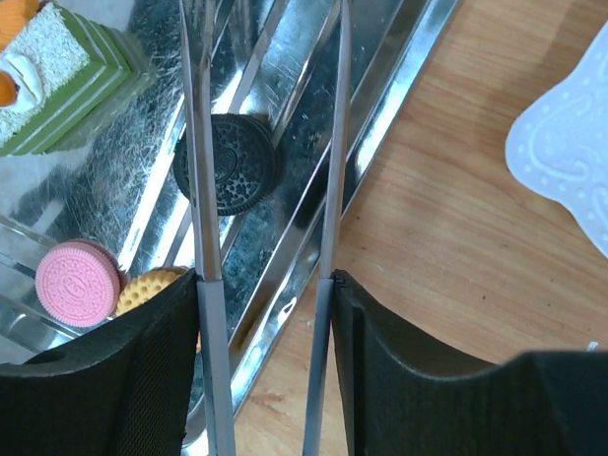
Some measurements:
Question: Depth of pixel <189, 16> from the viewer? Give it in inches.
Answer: Estimated at 7.2 inches.

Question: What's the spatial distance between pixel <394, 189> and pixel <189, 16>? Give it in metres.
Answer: They're about 0.120 metres apart.

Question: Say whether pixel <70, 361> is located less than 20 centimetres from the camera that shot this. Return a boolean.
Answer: true

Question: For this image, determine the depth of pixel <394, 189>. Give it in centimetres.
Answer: Approximately 19.5 centimetres.

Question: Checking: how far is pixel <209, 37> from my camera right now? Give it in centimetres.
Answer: 18.5 centimetres from the camera.

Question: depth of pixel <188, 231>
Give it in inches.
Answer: 8.2 inches from the camera.

